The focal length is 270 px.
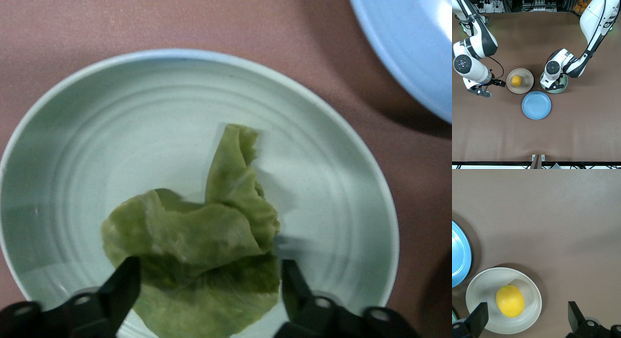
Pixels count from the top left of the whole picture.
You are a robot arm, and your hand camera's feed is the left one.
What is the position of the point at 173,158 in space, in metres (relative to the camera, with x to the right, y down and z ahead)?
(-0.026, -0.007, 0.134)

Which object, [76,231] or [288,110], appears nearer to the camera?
[288,110]

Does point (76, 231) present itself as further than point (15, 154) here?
Yes

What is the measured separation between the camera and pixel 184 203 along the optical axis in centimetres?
13.9

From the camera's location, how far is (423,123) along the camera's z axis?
12.4 centimetres

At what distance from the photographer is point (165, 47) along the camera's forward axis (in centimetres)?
12.5

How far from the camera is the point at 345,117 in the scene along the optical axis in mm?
126

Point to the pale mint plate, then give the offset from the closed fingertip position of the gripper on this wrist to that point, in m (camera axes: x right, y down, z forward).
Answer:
(86, 141), offset (-0.059, -0.077, -0.033)

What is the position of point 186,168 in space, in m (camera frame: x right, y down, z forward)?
(-0.021, -0.002, 0.135)

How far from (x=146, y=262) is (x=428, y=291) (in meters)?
0.157

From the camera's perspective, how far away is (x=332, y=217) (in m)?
0.127

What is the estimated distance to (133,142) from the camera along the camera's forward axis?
0.433 ft

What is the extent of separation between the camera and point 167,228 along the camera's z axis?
13.0 centimetres

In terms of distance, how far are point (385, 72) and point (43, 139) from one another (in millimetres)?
158

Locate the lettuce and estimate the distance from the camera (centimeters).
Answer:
(205, 261), 13.1 centimeters

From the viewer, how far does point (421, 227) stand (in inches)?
5.54

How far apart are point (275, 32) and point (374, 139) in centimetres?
6.7

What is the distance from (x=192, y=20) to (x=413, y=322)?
0.206m
